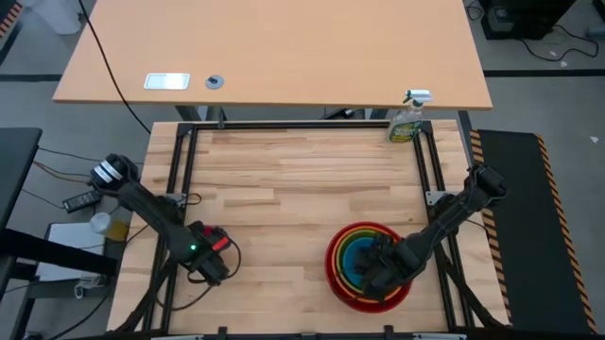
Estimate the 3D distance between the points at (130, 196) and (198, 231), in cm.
27.4
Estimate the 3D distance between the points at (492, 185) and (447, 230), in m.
0.15
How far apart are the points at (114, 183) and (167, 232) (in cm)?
16.8
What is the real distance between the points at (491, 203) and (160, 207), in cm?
85.5
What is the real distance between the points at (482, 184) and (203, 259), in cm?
67.8
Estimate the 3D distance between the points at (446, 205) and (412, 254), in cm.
32.5
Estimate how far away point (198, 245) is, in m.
0.71
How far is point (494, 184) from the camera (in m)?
0.66
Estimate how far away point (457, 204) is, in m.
0.63
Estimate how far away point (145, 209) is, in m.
0.67
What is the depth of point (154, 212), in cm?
67.5
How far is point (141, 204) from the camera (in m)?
0.66
